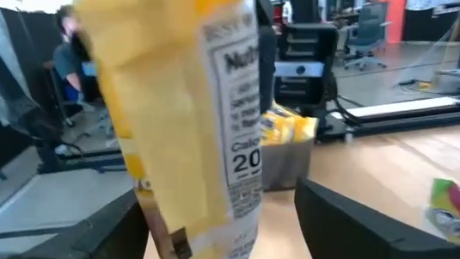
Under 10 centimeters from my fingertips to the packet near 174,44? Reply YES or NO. YES
